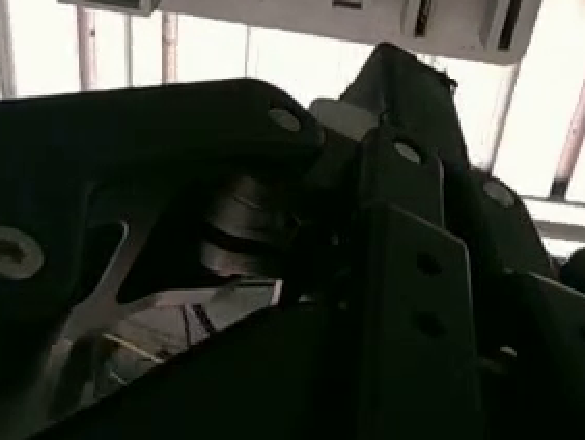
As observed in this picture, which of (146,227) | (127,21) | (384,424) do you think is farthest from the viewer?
(127,21)

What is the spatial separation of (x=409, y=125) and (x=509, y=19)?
8.30 inches

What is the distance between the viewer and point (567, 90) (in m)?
0.377

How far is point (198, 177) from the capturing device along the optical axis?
106 millimetres

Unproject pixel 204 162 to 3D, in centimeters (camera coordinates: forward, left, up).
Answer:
(10.4, 1.1, 0.7)

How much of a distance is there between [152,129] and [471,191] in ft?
0.175

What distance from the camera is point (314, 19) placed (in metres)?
0.359

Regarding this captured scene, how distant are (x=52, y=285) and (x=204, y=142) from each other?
0.033 m

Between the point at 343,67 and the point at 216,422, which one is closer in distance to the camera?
the point at 216,422

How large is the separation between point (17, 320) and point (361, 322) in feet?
0.108

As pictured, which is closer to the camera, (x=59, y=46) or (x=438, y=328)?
(x=438, y=328)

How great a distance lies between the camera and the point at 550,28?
0.359 m

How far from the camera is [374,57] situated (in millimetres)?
167

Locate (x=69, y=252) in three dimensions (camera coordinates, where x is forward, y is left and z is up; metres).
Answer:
(0.081, 0.021, -0.003)

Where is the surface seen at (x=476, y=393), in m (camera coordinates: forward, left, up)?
(0.082, -0.018, -0.017)

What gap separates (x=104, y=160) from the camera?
93 mm

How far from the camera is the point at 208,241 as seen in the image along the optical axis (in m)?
0.115

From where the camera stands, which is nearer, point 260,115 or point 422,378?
point 422,378

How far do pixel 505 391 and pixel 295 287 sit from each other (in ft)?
0.109

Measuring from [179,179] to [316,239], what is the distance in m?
0.024

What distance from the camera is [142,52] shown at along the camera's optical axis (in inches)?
15.33

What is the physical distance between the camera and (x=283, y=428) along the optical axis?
77 millimetres

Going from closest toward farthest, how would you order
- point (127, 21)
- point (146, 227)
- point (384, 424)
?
point (384, 424) < point (146, 227) < point (127, 21)
